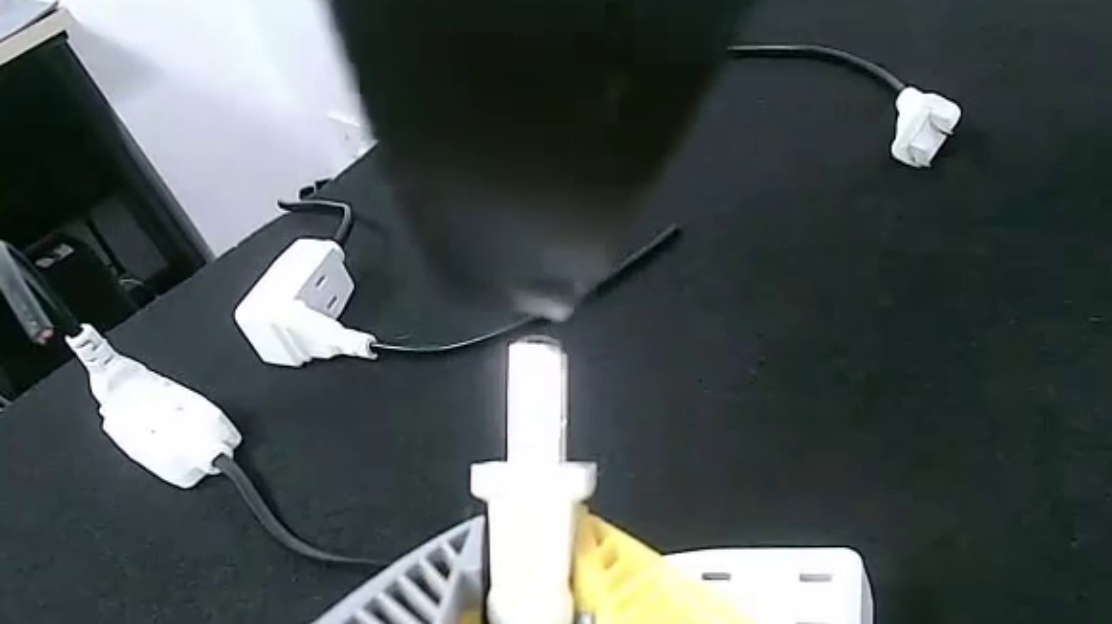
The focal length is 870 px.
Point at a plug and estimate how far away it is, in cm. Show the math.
Location: (929, 117)
Edge pixels: (897, 117), (944, 140)
Apparent size = √((944 − 897)² + (140 − 117)²) = 52 px
Actual size ≈ 1.7 cm
Depth = focal length × actual size ÷ apparent size = 870 × 1.7 ÷ 52 = 28.4 cm
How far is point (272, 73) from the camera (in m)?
1.297
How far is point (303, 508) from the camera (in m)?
0.289
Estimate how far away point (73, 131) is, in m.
1.272
